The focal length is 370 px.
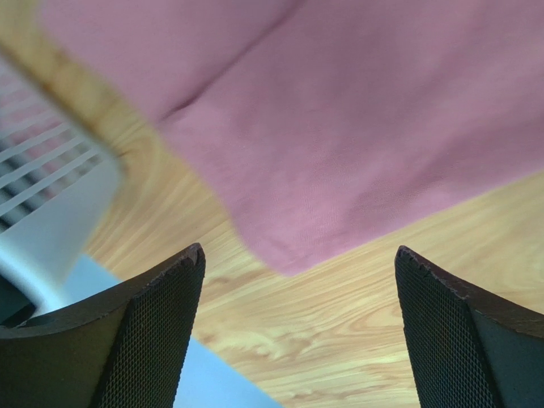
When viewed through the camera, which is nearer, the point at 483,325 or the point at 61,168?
the point at 483,325

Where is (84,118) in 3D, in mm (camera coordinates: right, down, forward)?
(-122, -56, 249)

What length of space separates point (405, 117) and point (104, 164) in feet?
0.596

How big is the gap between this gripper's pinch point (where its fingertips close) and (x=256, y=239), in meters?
0.118

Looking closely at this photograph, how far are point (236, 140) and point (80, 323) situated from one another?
0.513ft

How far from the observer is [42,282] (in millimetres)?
174

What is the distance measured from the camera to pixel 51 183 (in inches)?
7.88

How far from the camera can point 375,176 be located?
0.199 meters

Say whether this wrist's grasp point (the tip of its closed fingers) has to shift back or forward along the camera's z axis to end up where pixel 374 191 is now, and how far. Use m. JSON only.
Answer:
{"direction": "forward", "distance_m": 0.056}

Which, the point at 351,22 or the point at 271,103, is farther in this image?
the point at 271,103

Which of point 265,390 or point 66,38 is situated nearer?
point 66,38

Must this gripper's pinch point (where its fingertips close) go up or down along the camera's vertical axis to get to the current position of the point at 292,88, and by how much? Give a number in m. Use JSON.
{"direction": "up", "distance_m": 0.079}

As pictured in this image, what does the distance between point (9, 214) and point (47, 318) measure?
12.0 centimetres

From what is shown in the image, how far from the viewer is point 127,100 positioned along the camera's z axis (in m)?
0.228

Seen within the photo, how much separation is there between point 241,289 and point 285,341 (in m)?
0.073

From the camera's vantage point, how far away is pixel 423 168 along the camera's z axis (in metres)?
0.186

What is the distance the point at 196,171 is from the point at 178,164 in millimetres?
13

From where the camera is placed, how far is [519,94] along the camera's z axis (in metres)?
0.149

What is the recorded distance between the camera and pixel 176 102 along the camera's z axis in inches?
8.51

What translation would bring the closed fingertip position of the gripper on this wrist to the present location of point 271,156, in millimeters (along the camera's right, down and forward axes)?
(-11, -48, 67)

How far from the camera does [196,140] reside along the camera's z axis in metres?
0.228

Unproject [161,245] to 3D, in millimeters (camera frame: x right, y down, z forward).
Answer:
(-89, 34, 308)

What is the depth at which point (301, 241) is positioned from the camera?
0.819 feet

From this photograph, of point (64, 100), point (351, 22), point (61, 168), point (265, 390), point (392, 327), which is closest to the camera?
point (351, 22)

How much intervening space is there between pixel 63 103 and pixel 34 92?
24mm

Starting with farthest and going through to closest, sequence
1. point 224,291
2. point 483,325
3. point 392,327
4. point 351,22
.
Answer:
point 224,291, point 392,327, point 351,22, point 483,325

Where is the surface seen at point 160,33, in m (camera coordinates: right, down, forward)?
(-0.057, -0.088, 0.193)
